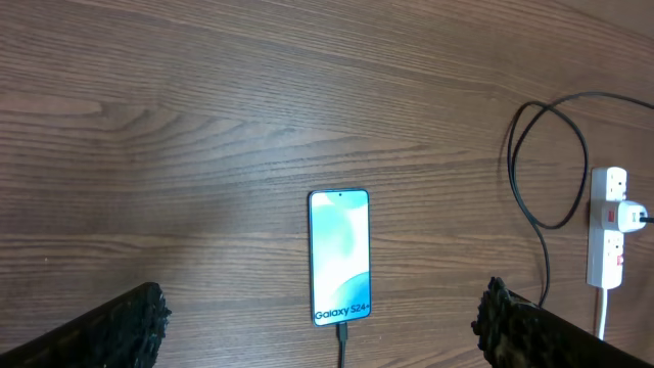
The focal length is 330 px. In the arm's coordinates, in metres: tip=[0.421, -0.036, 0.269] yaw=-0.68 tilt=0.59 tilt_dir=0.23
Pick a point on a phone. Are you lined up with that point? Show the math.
Phone: at (339, 224)
Where the gripper would land: (226, 214)
Error right in the picture: about 0.127 m
Error up in the picture: about -0.014 m
Picture right, in the arm's axes = (cos(yaw), sin(yaw)) = (cos(-0.68), sin(-0.68)) = (0.778, -0.629)
Picture up, in the arm's axes = (-sin(yaw), cos(yaw)) = (0.629, 0.778)
Move = error right * picture right + error up * picture up = 0.127 * (0.778, -0.629) + (-0.014) * (0.629, 0.778) = (0.090, -0.091) m
Goal = tip + move = (0.421, -0.036) + (0.090, -0.091) = (0.511, -0.127) m
Length of the move = sqrt(0.090^2 + (-0.091)^2) = 0.128 m
Lined up (within 0.02 m)? 0.128 >= 0.02, so no
